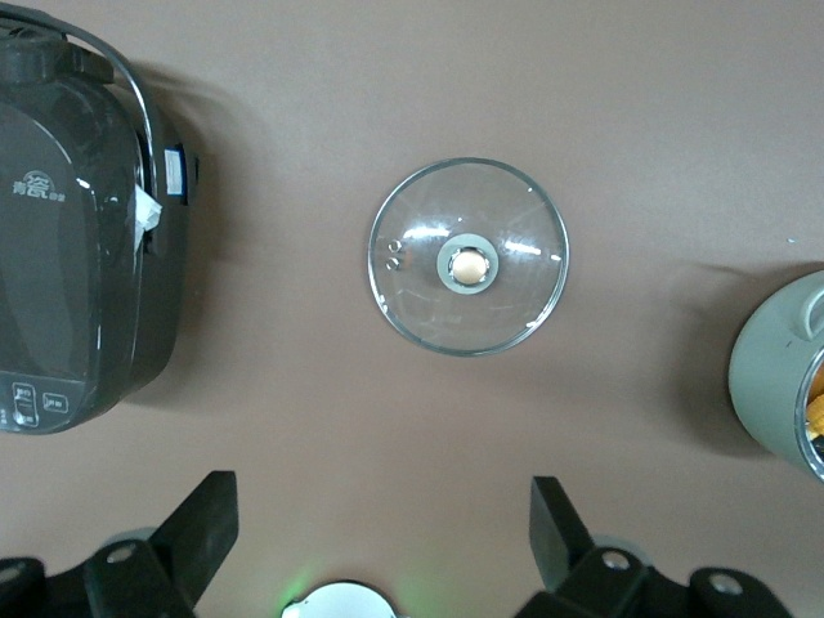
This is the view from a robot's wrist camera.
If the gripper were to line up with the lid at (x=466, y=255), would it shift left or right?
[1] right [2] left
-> 1
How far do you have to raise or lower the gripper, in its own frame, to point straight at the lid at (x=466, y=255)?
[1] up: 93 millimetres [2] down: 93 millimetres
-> 1
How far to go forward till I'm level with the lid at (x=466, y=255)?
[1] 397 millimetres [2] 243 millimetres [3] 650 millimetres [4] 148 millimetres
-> 1
